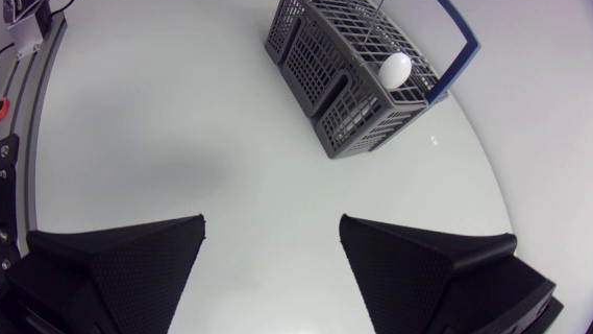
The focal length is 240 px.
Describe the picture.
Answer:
Two black gripper fingers are spread above a white surface, with a gray plastic basket with a blue handle holding a white rounded object near the top right.
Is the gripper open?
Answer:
Yes, its jaws are apart.
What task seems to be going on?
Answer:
Possibly moving a white rounded object into or out of a basket.
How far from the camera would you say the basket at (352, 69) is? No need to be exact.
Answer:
Roughly 211 millimeters.
